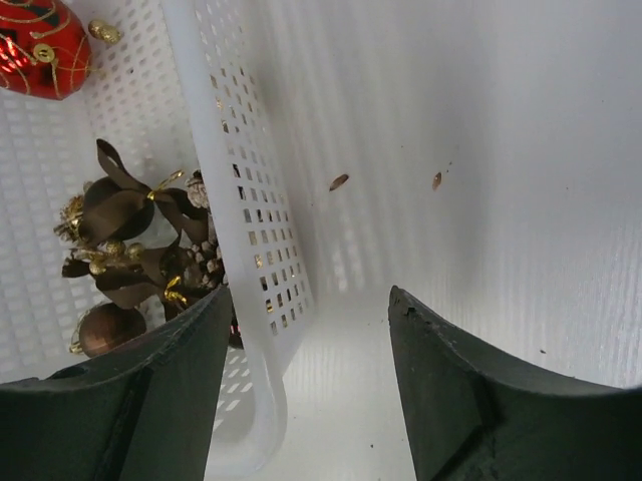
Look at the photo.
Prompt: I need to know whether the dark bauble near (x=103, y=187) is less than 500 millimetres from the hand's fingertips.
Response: Yes.

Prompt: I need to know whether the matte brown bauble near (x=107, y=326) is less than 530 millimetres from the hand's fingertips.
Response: Yes.

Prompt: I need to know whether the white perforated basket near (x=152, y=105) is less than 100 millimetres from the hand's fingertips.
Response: No.

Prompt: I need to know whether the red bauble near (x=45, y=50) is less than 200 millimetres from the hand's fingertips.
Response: No.

